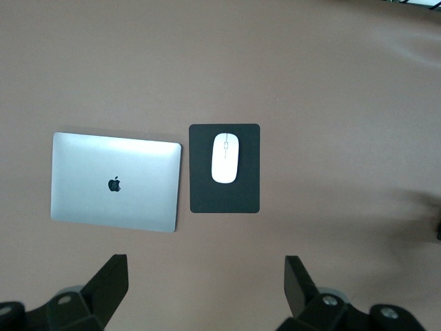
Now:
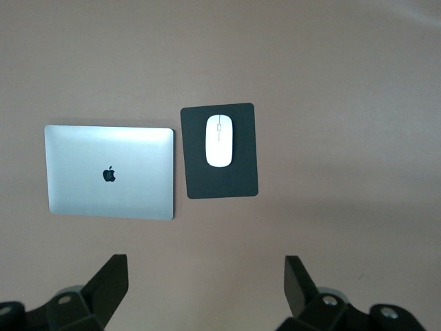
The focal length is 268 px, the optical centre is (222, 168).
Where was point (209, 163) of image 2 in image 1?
[213, 178]
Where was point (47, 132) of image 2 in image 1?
[56, 139]
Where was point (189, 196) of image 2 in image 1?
[191, 210]
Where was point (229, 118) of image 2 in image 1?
[235, 137]
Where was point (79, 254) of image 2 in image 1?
[77, 263]
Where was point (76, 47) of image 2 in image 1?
[92, 59]
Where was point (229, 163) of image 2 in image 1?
[233, 180]
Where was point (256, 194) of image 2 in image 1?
[257, 211]
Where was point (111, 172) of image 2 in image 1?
[117, 182]
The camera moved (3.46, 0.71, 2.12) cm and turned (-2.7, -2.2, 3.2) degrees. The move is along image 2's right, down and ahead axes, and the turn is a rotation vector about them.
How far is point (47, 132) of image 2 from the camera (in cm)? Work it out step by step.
Match in image 1: (56, 139)
Lens distortion: small
With the camera's turn undone = (56, 139) rotated by (2.7, 2.2, -3.2) degrees = (67, 136)
Parallax in x = 67 - 47 = 20 px
Pixels from centre = 67 - 222 = -155 px
Depth = (focal length · move right - pixels from centre · move ahead) / parallax = (268 · 3.46 - (-155) · 2.12) / 20 = (927.28 - (-328.6)) / 20 = 1255.88 / 20 = 62.8 cm
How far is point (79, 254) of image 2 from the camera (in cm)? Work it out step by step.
Match in image 1: (77, 263)
Lens distortion: small
With the camera's turn undone = (77, 263) rotated by (2.7, 2.2, -3.2) degrees = (97, 255)
Parallax in x = 97 - 79 = 18 px
Pixels from centre = 97 - 222 = -125 px
Depth = (focal length · move right - pixels from centre · move ahead) / parallax = (268 · 3.46 - (-125) · 2.12) / 18 = (927.28 - (-265)) / 18 = 1192.28 / 18 = 66.2 cm
